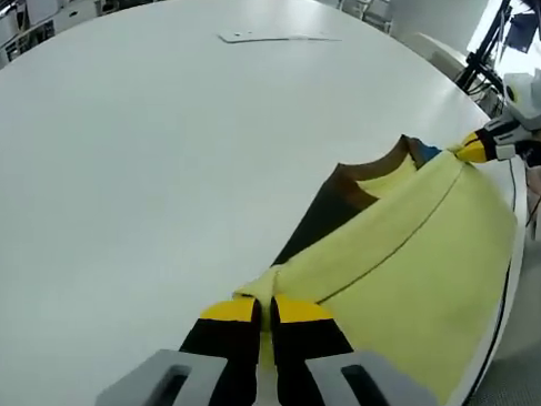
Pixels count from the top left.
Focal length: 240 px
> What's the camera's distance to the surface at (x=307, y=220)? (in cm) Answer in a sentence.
The camera sees the surface at (x=307, y=220) at a depth of 16.4 cm.
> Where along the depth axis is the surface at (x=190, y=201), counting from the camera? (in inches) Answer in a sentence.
The surface at (x=190, y=201) appears at a camera distance of 6.3 in.
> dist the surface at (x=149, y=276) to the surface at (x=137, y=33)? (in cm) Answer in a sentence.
Going straight from the surface at (x=149, y=276) to the surface at (x=137, y=33) covers 49.4 cm.
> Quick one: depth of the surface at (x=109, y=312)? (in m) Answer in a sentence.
The range from the camera to the surface at (x=109, y=312) is 0.109 m.
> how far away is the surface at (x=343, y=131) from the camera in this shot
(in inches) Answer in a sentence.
From where the picture was taken, the surface at (x=343, y=131) is about 9.2 in away.
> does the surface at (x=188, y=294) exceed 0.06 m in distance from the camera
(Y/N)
Y.
